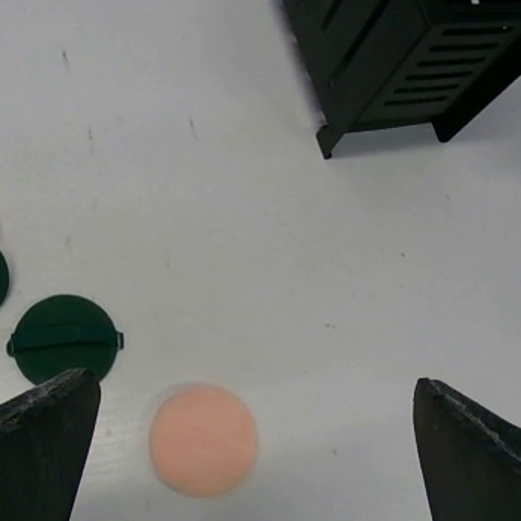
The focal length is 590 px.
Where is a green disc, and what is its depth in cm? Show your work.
Position in the image: (67, 333)
Edge pixels: (10, 342), (120, 334)
Apparent size = sqrt((120 - 10)^2 + (342 - 334)^2) = 110 px
True size: about 5.5 cm
Distance from the camera = focal length * true size / apparent size = 590 * 5.5 / 110 = 29.5 cm
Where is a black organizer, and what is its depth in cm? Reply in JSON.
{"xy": [411, 39], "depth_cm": 30.1}
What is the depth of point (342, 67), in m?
0.36
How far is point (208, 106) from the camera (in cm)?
38.4
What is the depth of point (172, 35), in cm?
39.0
